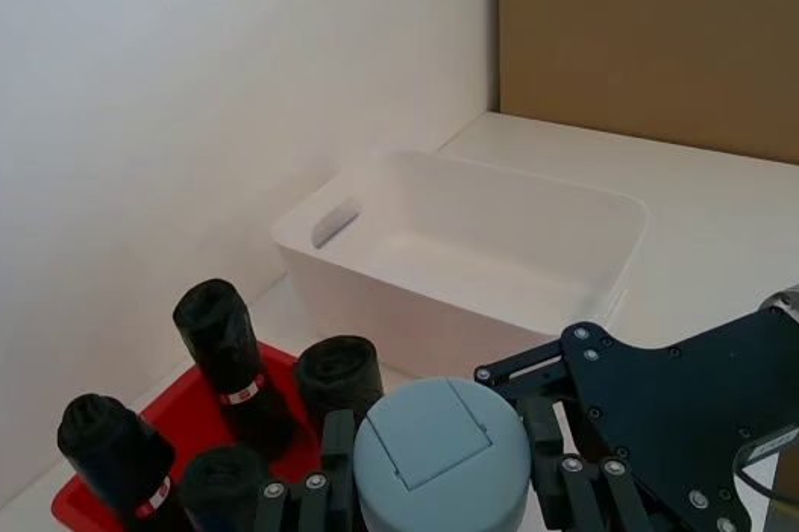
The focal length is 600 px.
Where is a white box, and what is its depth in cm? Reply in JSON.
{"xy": [455, 262], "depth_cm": 65.5}
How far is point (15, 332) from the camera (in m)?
0.438
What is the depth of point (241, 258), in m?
0.616
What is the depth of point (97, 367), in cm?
50.3
